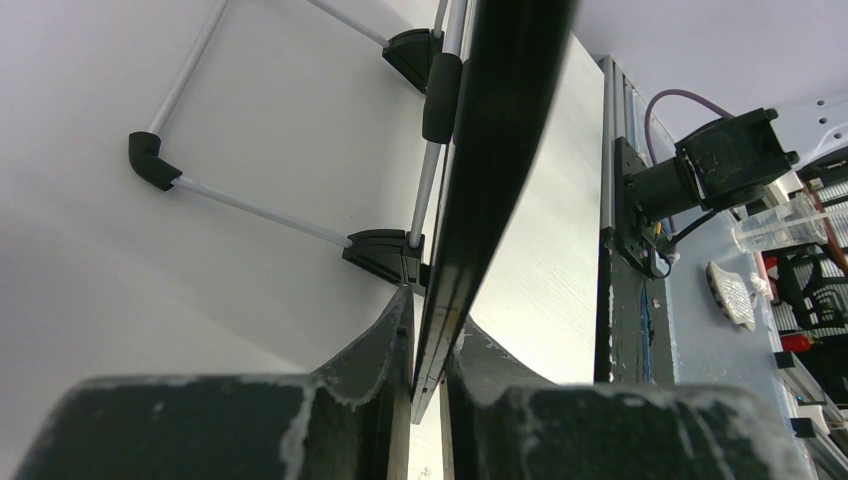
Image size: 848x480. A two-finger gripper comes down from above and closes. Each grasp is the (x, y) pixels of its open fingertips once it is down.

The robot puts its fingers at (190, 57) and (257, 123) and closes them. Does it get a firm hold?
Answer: No

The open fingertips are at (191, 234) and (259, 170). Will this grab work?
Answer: No

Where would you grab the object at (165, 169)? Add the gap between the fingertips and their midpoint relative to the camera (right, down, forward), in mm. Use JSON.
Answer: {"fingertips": [[80, 94], [218, 222]], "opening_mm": 72, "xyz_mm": [-118, -34, 181]}

